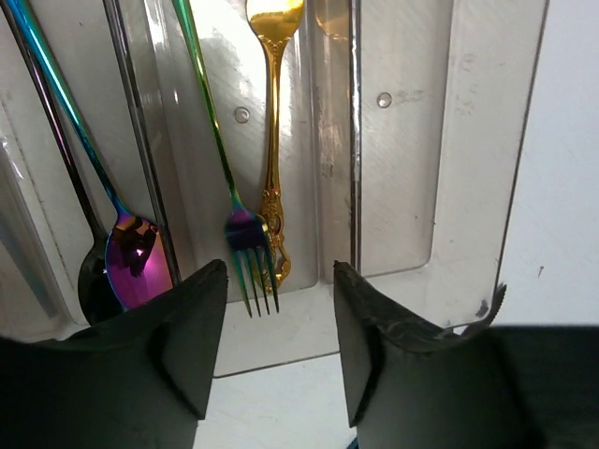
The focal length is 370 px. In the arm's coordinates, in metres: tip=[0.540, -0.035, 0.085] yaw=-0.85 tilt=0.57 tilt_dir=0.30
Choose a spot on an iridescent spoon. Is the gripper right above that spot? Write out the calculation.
Iridescent spoon: at (138, 271)
Where the gripper would land: (254, 216)
Offset right in the image ≈ -0.063 m
Offset up in the image ≈ -0.019 m
Image right, in the arm's axes = (cos(yaw), sin(yaw)) = (cos(-0.85), sin(-0.85)) = (0.660, -0.751)
Image up, in the arm's axes = (-sin(yaw), cos(yaw)) = (0.751, 0.660)
Move = offset right × image right + offset up × image up = -0.063 × (0.660, -0.751) + (-0.019) × (0.751, 0.660) = (-0.056, 0.035) m
Target = tip + move = (0.540, -0.035) + (-0.056, 0.035) = (0.484, 0.000) m
Length of the move = √((-0.056)² + 0.035²) = 0.066 m
Lined up (within 0.02 m)? 0.066 ≥ 0.02, so no
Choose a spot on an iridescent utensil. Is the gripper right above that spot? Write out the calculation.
Iridescent utensil: at (246, 229)
Where the gripper would land: (254, 216)
Offset right in the image ≈ -0.005 m
Offset up in the image ≈ -0.007 m
Image right, in the arm's axes = (cos(yaw), sin(yaw)) = (cos(-0.85), sin(-0.85)) = (0.660, -0.751)
Image up, in the arm's axes = (-sin(yaw), cos(yaw)) = (0.751, 0.660)
Move = offset right × image right + offset up × image up = -0.005 × (0.660, -0.751) + (-0.007) × (0.751, 0.660) = (-0.009, -0.001) m
Target = tip + move = (0.540, -0.035) + (-0.009, -0.001) = (0.531, -0.036) m
Length of the move = √((-0.009)² + (-0.001)²) = 0.009 m
Lined up (within 0.02 m)? 0.009 < 0.02, so yes
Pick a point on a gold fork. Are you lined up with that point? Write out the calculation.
Gold fork: at (273, 19)
Where the gripper would land: (254, 216)
Offset right in the image ≈ 0.012 m
Offset up in the image ≈ 0.100 m
Image right, in the arm's axes = (cos(yaw), sin(yaw)) = (cos(-0.85), sin(-0.85)) = (0.660, -0.751)
Image up, in the arm's axes = (-sin(yaw), cos(yaw)) = (0.751, 0.660)
Move = offset right × image right + offset up × image up = 0.012 × (0.660, -0.751) + 0.100 × (0.751, 0.660) = (0.083, 0.057) m
Target = tip + move = (0.540, -0.035) + (0.083, 0.057) = (0.623, 0.022) m
Length of the move = √(0.083² + 0.057²) = 0.101 m
Lined up (within 0.02 m)? 0.101 ≥ 0.02, so no
